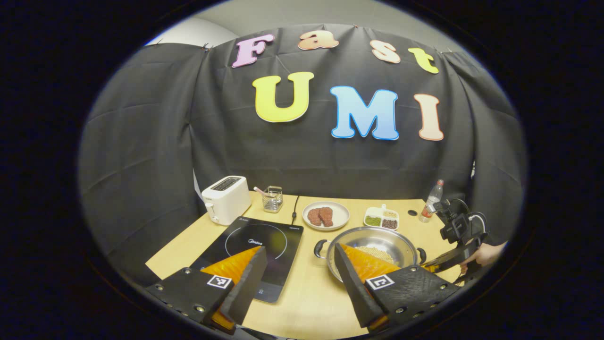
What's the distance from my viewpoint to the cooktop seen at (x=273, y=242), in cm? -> Roughly 44.4 cm from the viewpoint.
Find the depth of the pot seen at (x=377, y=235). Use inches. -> Somewhere near 17.9 in.
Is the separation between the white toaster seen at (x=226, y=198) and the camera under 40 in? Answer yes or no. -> Yes
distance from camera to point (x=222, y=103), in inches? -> 31.1 in, roughly.
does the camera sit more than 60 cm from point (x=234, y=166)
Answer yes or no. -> Yes
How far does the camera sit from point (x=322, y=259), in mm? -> About 411 mm.
